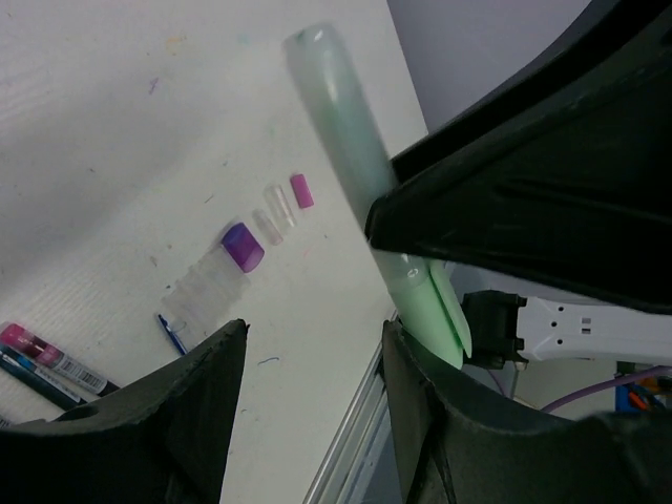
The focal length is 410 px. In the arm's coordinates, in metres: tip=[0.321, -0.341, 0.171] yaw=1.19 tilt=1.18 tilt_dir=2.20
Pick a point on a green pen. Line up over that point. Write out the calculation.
Green pen: pixel (356, 158)
Going straight down, the gripper lands at: (116, 304)
Gap right in the picture ≈ -0.027 m (measured in the arm's xy plane; from this camera angle, the point appears right of the landing spot)
Gap up in the picture ≈ 0.048 m
Picture right, in the arm's axes = (cos(yaw), sin(yaw)) = (cos(1.19), sin(1.19)) = (0.372, 0.928)
Picture up, in the arm's axes = (-sin(yaw), cos(yaw)) = (-0.928, 0.372)
Move = gap right × picture right + gap up × picture up = -0.027 × (0.372, 0.928) + 0.048 × (-0.928, 0.372) = (-0.055, -0.007) m
New position = tip + move = (0.321, -0.341) + (-0.055, -0.007) = (0.266, -0.348) m
Distance to move = √((-0.055)² + (-0.007)²) = 0.055 m
Lined up to begin with (within 0.02 m)? 0.055 ≥ 0.02, so no
